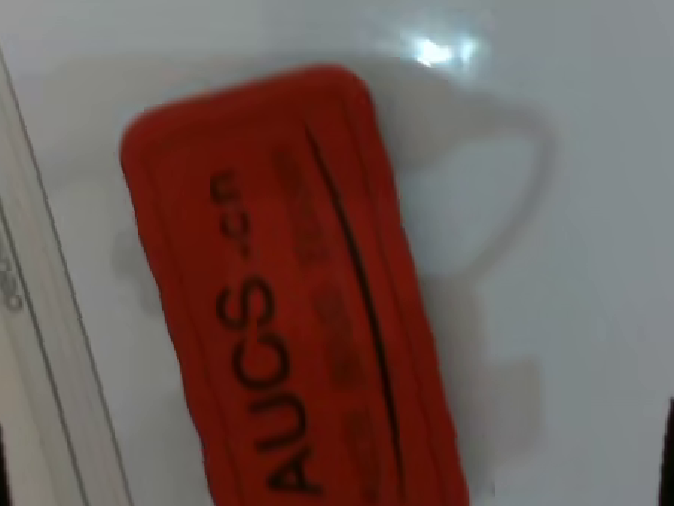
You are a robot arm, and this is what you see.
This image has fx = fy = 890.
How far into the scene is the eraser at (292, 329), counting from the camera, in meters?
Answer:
The camera is 0.20m from the eraser at (292, 329).
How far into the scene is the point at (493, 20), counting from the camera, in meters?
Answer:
The camera is 0.21m from the point at (493, 20).
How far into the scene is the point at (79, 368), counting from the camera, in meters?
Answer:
The camera is 0.22m from the point at (79, 368).
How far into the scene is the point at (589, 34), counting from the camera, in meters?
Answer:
The camera is 0.21m from the point at (589, 34).
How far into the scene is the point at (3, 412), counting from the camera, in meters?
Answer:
The camera is 0.22m from the point at (3, 412).
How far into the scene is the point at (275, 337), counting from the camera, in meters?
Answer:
The camera is 0.20m from the point at (275, 337).
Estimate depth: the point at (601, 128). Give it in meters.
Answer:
The depth is 0.21m.
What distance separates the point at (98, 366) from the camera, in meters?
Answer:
Roughly 0.22m from the viewpoint.
